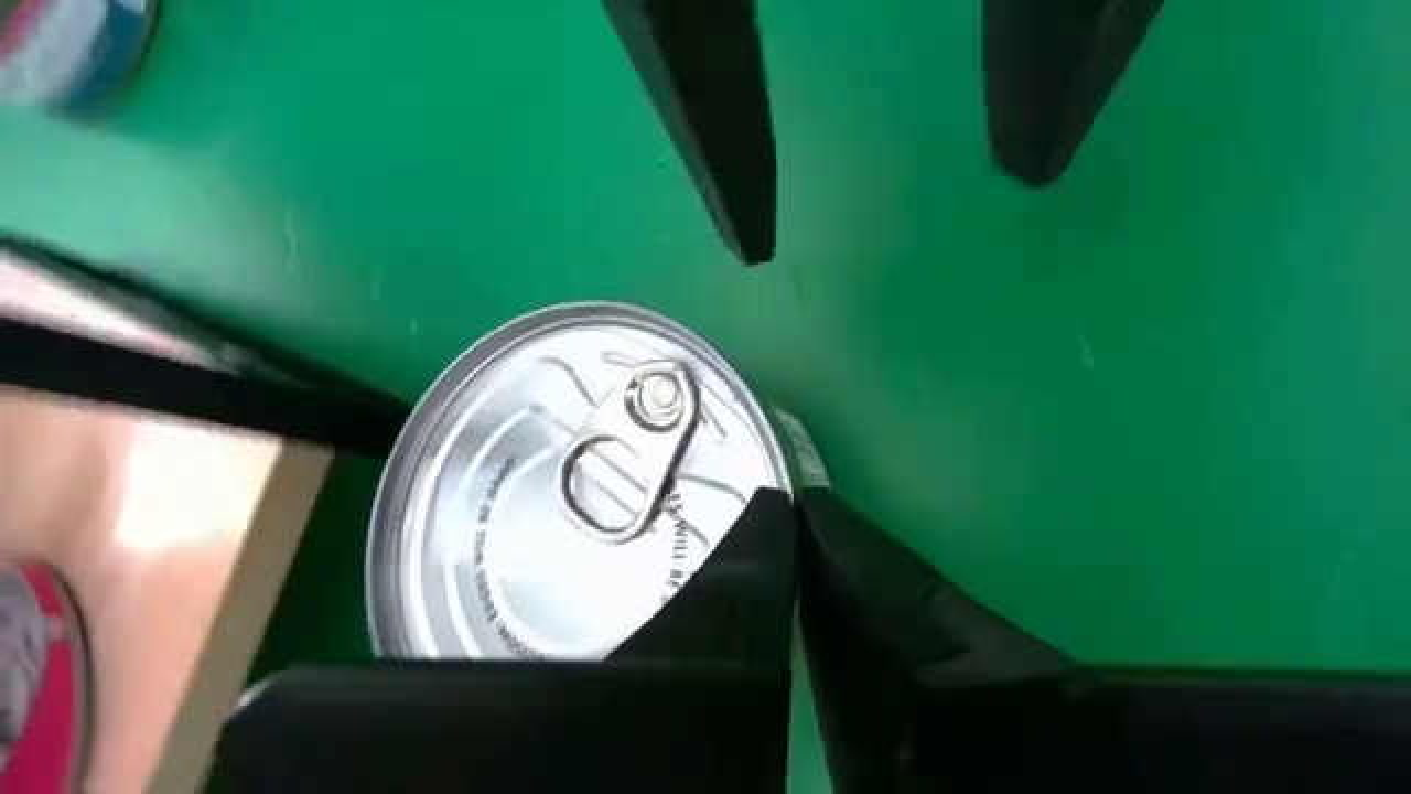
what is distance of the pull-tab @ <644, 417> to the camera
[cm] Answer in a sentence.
Measured from the camera, the pull-tab @ <644, 417> is 11.6 centimetres away.
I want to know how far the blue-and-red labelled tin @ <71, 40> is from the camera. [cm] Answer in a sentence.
The camera sees the blue-and-red labelled tin @ <71, 40> at a depth of 26.8 centimetres.
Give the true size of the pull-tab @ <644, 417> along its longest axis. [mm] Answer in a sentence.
Measured end to end, the pull-tab @ <644, 417> is approximately 31 millimetres.
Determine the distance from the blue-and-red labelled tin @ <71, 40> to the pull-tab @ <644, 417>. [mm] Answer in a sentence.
The straight-line distance between the blue-and-red labelled tin @ <71, 40> and the pull-tab @ <644, 417> is 310 millimetres.
